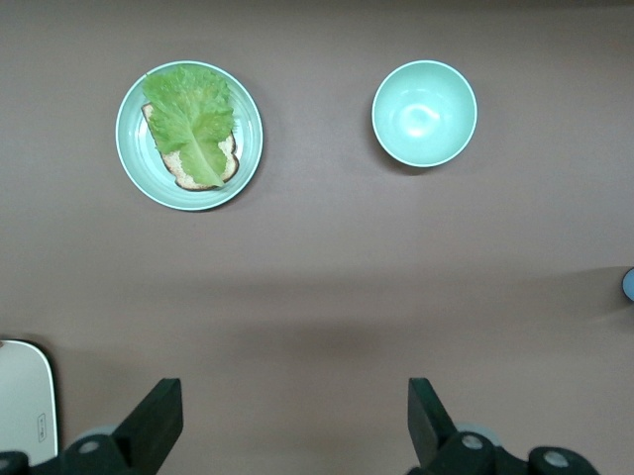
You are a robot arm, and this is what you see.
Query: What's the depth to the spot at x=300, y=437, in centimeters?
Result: Around 58.9 centimeters.
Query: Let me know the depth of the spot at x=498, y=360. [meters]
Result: Around 0.581 meters.
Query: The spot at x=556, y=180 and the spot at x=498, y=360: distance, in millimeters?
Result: Around 282 millimeters.
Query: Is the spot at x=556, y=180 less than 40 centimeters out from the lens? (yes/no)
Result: No.
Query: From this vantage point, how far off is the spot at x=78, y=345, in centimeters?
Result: Around 57.2 centimeters.
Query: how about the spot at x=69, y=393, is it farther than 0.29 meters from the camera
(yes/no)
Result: Yes.
